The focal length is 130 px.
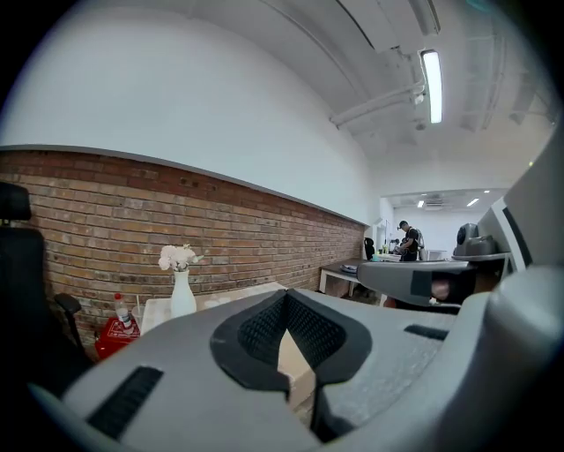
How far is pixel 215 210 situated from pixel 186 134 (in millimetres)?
482

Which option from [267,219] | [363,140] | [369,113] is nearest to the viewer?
[267,219]

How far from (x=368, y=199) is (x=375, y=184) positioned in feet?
1.709

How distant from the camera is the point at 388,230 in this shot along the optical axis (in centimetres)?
352.8

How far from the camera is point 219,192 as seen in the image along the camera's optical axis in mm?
823

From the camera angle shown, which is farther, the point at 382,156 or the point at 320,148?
the point at 382,156

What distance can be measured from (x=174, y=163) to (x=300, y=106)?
4.495ft

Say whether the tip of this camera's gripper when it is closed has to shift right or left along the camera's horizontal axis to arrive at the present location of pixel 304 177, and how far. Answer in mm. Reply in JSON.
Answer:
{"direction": "right", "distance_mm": 182}

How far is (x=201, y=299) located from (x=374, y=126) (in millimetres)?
3318

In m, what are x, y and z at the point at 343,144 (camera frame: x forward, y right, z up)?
(1.810, 0.939, 1.273)

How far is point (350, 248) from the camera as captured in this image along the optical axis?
86.89 inches

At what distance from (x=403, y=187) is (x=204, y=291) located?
368.9 cm

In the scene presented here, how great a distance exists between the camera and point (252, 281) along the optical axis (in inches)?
38.27

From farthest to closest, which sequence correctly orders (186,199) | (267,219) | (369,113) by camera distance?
(369,113)
(267,219)
(186,199)

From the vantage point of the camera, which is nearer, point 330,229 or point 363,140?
point 330,229

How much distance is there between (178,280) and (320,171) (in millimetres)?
1449

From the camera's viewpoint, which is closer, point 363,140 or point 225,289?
point 225,289

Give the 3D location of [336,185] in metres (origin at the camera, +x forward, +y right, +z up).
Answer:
(1.571, 0.659, 0.493)

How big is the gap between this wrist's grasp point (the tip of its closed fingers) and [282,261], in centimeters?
109.7

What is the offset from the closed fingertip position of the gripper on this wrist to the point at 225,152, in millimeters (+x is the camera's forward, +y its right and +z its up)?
(591, -357, 488)

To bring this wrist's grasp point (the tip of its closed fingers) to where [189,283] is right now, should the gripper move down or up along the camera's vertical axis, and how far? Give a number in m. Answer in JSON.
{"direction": "down", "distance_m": 0.308}

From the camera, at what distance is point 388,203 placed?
195.74 inches

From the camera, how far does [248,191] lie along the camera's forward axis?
3.147 ft

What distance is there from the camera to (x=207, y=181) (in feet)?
2.513

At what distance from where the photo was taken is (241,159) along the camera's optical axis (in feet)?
2.535

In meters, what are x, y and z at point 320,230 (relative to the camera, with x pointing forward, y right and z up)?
(1.566, 0.442, -0.069)

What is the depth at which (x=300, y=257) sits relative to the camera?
1.326 m
